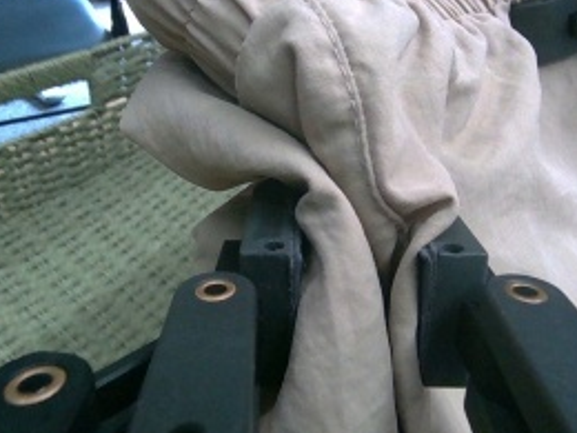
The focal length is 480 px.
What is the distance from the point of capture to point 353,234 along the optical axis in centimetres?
8.2

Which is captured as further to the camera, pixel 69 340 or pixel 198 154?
pixel 69 340

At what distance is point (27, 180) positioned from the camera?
36.1 centimetres

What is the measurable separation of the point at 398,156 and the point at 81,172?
366mm

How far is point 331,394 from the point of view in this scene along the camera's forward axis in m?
0.076

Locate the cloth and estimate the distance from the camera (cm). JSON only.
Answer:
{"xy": [349, 156], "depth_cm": 8.3}

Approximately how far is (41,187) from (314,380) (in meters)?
0.360

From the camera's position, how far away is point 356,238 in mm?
82

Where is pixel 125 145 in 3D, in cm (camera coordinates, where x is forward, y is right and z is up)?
(42.1, -14.3, 6.3)

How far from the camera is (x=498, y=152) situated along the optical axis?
0.422 feet

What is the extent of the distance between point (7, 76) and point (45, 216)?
11.3cm

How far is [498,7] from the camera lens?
0.549 ft

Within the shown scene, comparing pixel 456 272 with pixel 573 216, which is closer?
pixel 456 272

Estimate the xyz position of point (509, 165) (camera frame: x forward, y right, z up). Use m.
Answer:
(0.128, 0.060, 0.014)

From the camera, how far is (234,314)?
0.069 meters

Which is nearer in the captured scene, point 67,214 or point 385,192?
point 385,192

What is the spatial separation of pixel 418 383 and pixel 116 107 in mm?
366

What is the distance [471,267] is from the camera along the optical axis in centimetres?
7.6
